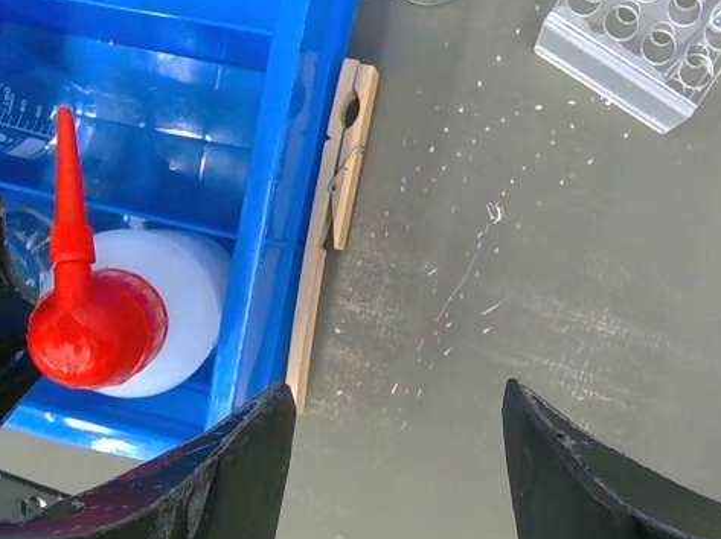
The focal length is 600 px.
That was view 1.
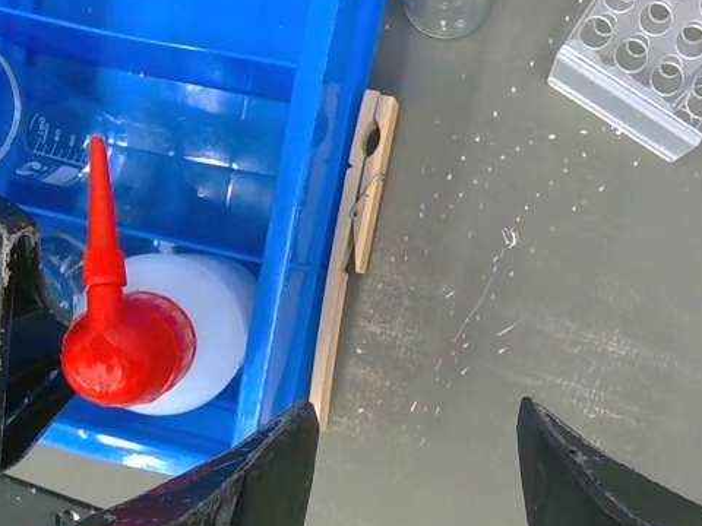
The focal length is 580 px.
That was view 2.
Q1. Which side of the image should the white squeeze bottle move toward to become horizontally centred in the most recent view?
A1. right

